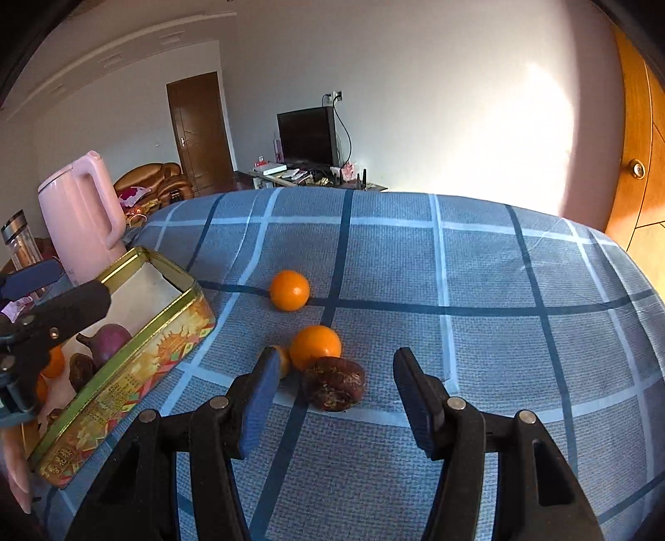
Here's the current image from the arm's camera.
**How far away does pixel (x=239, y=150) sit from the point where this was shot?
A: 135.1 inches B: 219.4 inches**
A

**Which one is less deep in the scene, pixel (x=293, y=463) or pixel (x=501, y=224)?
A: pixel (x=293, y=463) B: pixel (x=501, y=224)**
A

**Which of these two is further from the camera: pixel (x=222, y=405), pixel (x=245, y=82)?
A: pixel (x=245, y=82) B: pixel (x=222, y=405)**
A

